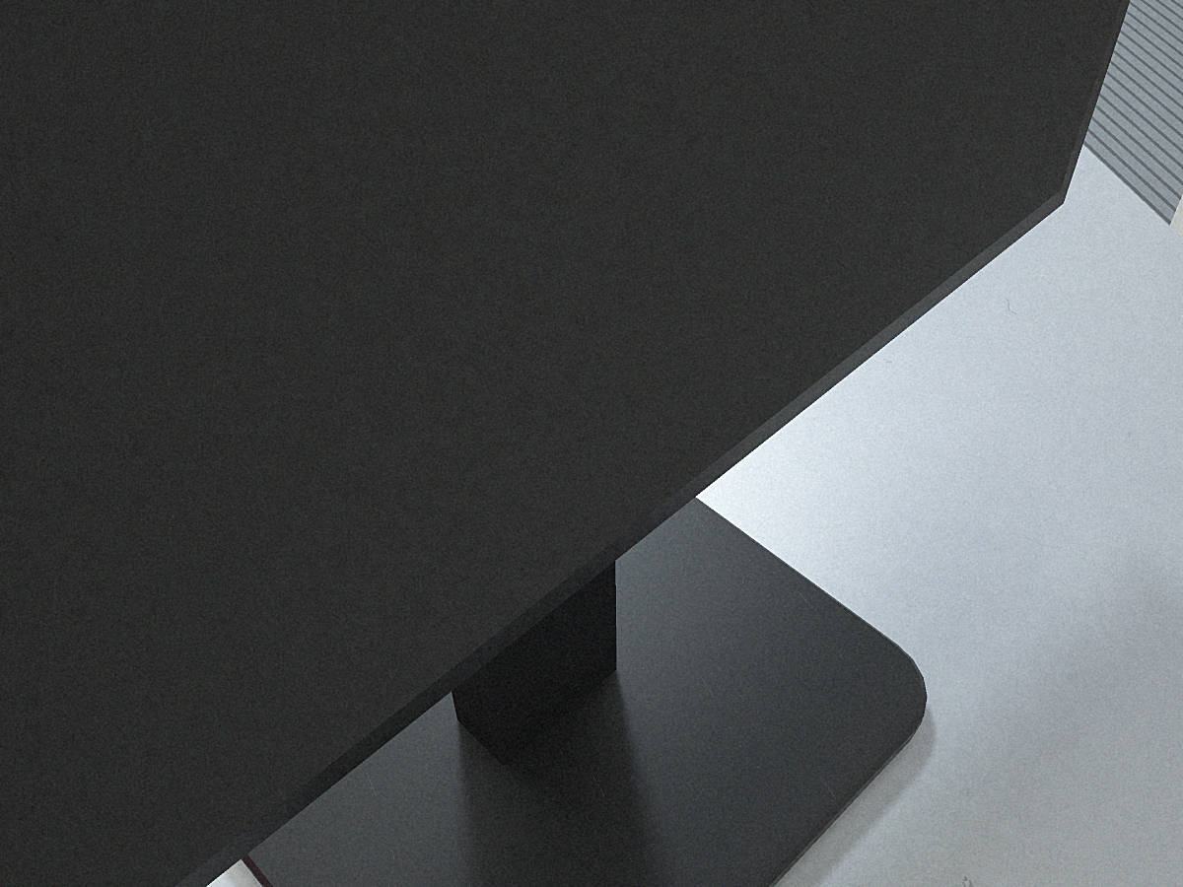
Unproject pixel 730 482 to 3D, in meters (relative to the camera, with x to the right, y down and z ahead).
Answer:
(0.059, 0.017, 0.503)

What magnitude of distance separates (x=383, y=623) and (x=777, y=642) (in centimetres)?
19.4

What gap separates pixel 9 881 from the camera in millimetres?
239

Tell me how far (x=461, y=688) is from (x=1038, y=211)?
0.288 m

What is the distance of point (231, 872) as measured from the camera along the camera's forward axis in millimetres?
391

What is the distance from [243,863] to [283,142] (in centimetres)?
28.5

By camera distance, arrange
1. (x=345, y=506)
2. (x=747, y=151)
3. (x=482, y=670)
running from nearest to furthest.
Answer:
1. (x=345, y=506)
2. (x=747, y=151)
3. (x=482, y=670)

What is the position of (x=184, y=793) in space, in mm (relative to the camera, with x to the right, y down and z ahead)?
(-92, 79, 266)

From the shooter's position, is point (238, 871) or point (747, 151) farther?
point (238, 871)

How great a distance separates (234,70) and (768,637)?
0.314m

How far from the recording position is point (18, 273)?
6.71 inches

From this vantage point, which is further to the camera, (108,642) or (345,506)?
(345,506)

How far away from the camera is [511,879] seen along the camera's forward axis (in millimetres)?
378

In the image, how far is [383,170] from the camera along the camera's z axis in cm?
21.0

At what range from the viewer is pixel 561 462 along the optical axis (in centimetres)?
30.6

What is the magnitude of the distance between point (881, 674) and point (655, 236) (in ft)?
0.710

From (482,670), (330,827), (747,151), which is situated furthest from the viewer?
(330,827)

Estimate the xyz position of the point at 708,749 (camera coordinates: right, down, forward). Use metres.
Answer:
(0.041, 0.106, 0.407)

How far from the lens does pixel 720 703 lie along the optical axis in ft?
1.376

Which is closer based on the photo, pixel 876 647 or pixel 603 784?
pixel 603 784

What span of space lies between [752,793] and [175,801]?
20.1cm

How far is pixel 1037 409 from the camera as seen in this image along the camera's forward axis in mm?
528

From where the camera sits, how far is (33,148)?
16.2 cm
